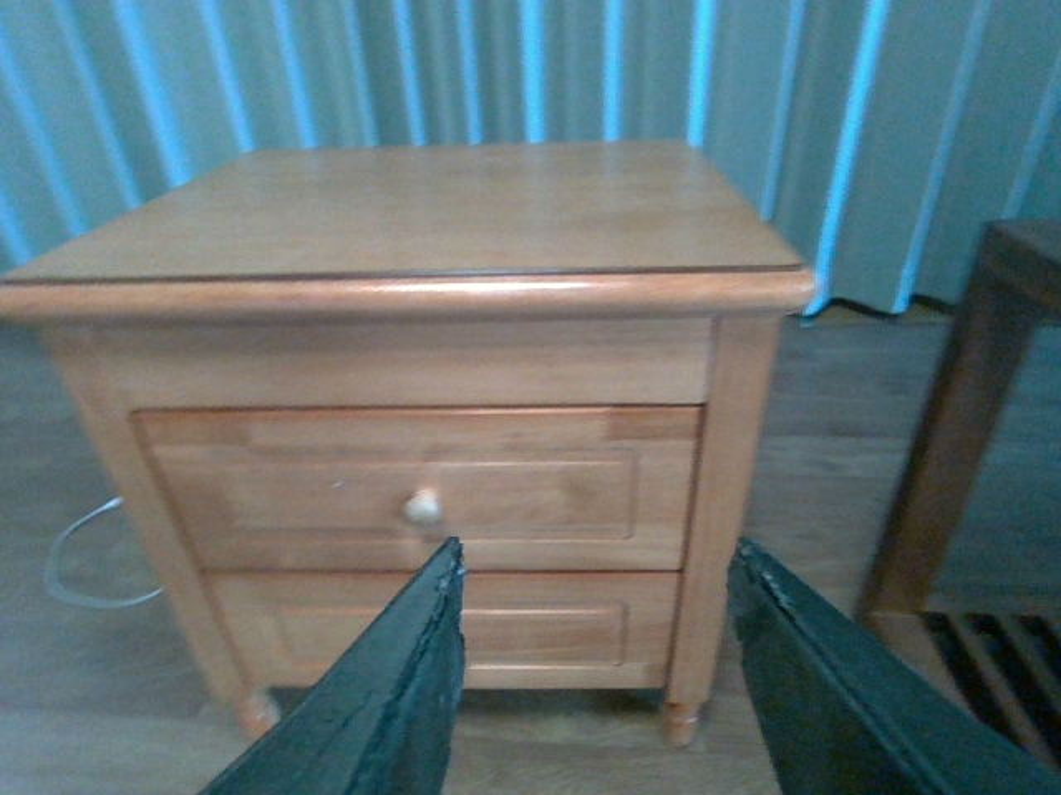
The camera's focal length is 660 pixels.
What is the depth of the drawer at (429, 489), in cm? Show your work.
Physical size ≈ 37.5 cm
Endpoints: (165, 491), (690, 488)
Size in pixels = √((690 - 165)² + (491 - 488)²) = 525 px
Depth = focal length × physical size / size in pixels = 660 × 37.5 / 525 = 47.1 cm
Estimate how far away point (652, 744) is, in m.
0.665
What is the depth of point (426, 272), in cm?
38.3
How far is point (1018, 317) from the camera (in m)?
0.527
